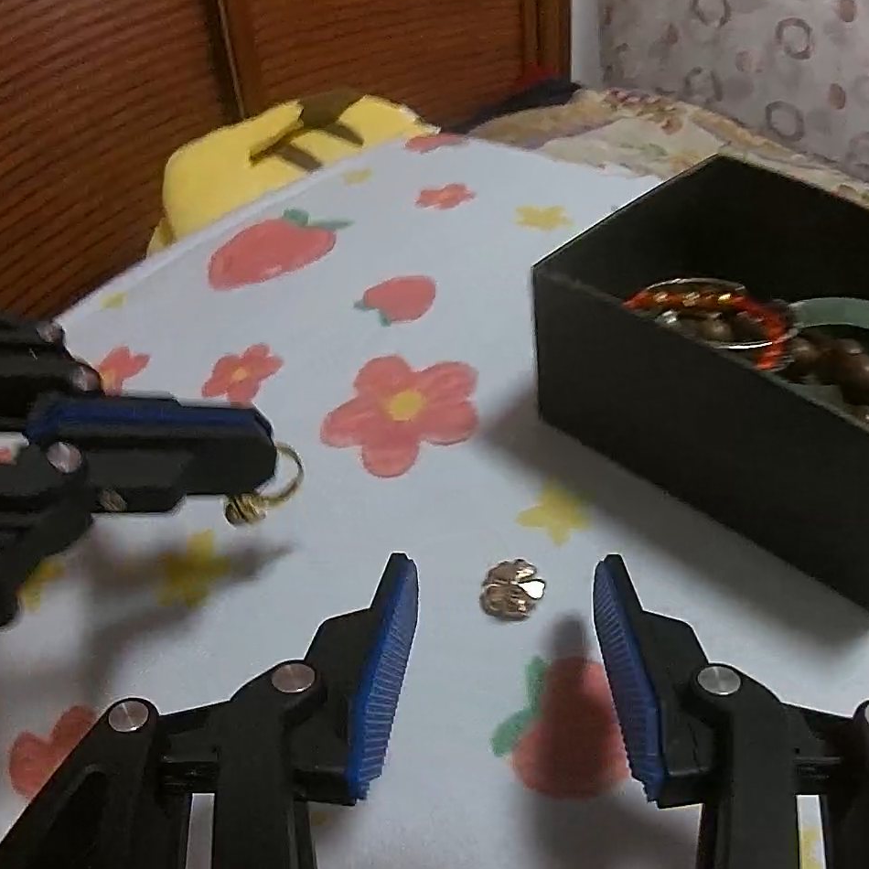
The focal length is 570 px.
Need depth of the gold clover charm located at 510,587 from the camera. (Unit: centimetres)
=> About 14 cm.
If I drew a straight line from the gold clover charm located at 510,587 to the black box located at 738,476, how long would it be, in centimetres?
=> Approximately 7 cm.
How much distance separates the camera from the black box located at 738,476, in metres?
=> I'd estimate 0.13 m.
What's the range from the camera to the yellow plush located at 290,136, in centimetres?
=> It's 58 cm away.
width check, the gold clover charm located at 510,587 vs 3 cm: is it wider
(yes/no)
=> No.
